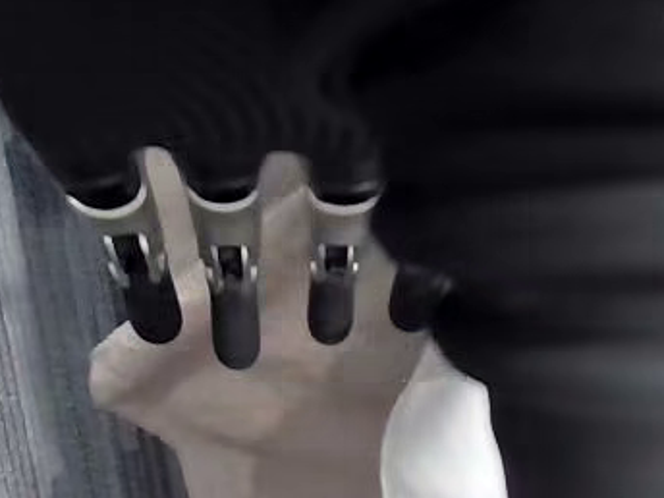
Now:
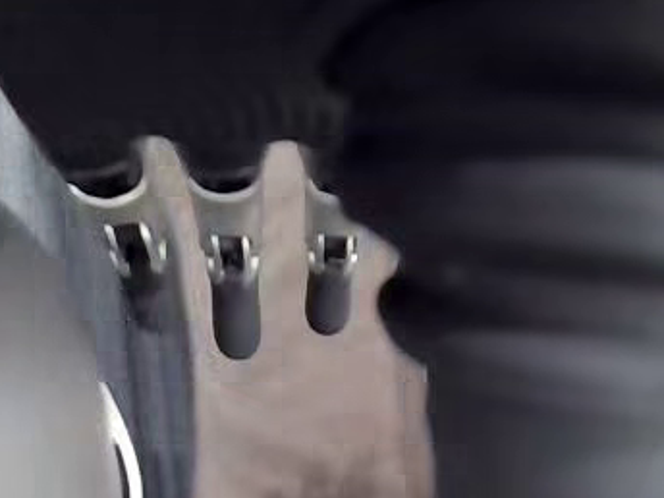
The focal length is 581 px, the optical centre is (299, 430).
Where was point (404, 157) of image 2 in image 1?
on the gripper
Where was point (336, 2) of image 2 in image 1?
on the gripper
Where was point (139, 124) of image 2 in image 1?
on the gripper
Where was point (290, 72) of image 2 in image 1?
on the gripper
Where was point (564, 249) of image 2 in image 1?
on the gripper
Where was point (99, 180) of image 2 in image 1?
on the gripper
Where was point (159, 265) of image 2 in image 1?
on the gripper
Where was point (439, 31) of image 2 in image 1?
on the gripper
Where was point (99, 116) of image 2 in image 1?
on the gripper
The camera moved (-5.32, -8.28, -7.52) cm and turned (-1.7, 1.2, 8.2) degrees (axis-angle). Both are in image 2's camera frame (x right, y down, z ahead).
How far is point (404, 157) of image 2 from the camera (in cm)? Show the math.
Match in image 1: it moves with the camera, so can't triangulate
Depth ≈ 6.0 cm
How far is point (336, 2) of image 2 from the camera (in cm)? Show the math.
Match in image 1: it moves with the camera, so can't triangulate
Depth ≈ 5.7 cm
